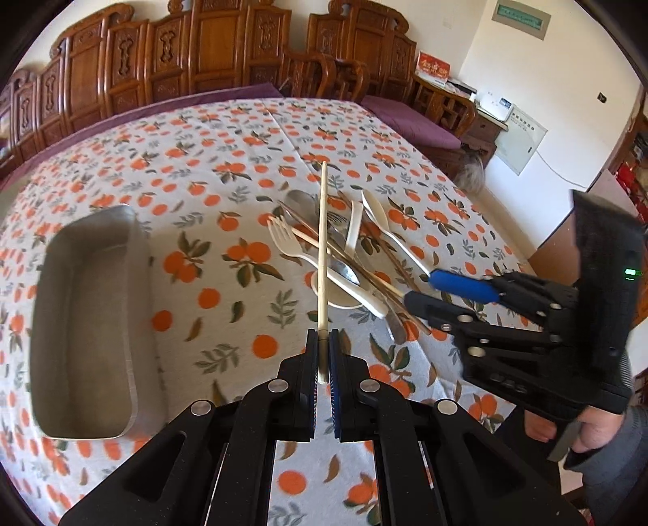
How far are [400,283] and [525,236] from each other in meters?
1.66

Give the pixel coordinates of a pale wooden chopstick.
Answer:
(322,251)

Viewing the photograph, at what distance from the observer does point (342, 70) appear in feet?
2.27

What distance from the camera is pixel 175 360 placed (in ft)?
0.55

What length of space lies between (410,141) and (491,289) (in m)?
0.92

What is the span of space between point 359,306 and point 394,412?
0.16m

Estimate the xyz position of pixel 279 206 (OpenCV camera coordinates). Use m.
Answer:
(-0.053, -0.083, 0.288)

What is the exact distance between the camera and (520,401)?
0.08 metres

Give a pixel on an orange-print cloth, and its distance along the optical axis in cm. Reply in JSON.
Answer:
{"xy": [211, 170], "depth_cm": 30.9}

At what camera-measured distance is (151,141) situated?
343mm

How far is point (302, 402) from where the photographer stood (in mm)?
76

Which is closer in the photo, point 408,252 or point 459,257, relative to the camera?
point 408,252

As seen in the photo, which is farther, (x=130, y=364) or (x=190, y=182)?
(x=190, y=182)

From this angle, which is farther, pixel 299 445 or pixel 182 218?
pixel 182 218

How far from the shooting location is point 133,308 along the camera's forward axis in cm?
14.3

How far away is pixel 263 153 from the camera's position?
0.35 metres

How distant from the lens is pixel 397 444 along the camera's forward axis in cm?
5.3

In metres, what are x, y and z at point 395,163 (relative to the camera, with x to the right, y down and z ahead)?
(0.134, -0.210, 0.420)

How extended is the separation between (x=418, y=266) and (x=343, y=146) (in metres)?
0.28

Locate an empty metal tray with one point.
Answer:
(87, 328)
